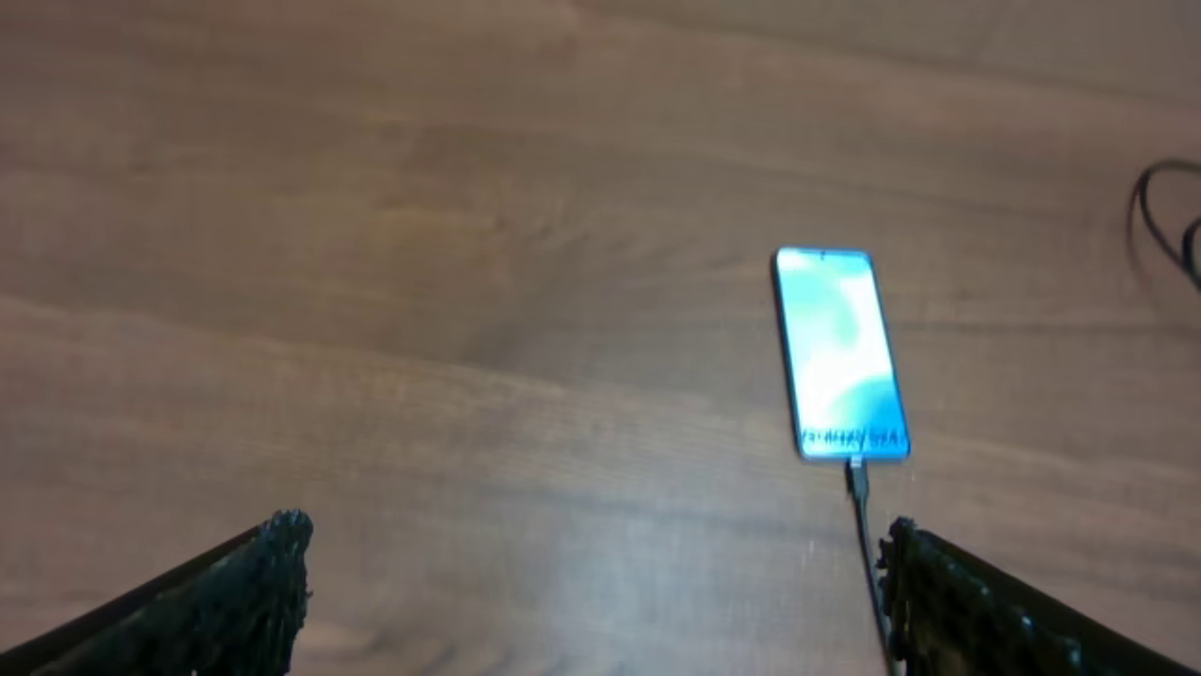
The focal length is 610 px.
Prompt: Let's figure out how wide the phone at (849, 410) is.
Response: 74mm

